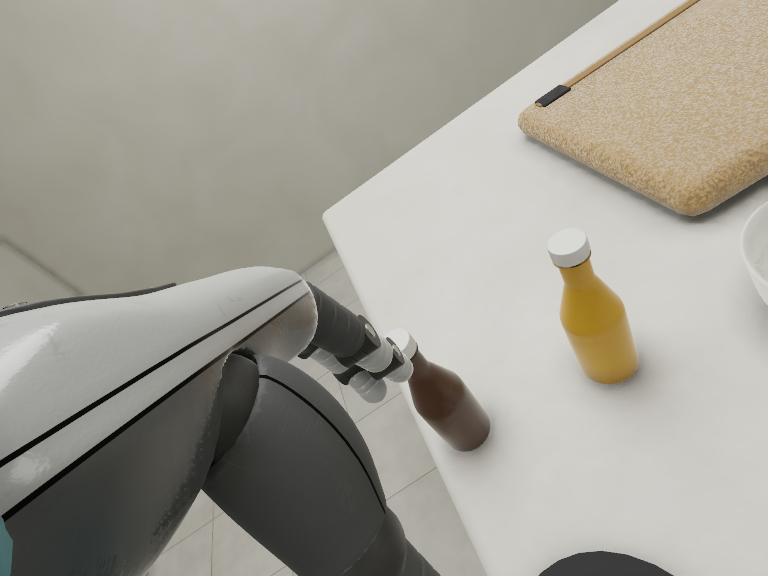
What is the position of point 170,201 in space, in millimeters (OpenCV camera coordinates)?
(-1034, -419, 2105)

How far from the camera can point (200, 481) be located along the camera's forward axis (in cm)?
7.1

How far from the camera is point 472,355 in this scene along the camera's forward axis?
60.9cm

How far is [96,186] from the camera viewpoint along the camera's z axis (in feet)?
6.49

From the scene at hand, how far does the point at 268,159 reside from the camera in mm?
2138

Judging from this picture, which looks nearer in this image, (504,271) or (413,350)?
(413,350)

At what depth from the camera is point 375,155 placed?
228.7 cm

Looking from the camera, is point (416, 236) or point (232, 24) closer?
point (416, 236)

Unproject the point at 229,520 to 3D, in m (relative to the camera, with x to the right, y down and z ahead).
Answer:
(-0.564, 0.849, 1.588)

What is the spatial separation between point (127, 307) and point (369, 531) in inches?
2.49

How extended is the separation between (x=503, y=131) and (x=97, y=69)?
1716mm

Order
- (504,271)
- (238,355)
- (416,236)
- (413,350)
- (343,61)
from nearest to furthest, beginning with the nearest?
(238,355) → (413,350) → (504,271) → (416,236) → (343,61)

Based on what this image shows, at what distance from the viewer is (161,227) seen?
2156 mm

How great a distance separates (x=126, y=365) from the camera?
6.3cm

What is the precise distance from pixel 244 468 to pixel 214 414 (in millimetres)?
13

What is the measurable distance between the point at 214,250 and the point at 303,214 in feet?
1.66

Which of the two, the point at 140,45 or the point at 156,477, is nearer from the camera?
the point at 156,477

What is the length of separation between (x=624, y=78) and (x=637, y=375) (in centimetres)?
56.9

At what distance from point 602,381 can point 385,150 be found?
2.00 meters

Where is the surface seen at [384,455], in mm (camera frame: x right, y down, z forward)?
(2, 553, 1436)

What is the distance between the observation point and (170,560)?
1.60 meters

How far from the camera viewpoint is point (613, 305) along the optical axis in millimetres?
418

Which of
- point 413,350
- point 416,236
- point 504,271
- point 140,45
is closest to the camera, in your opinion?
point 413,350
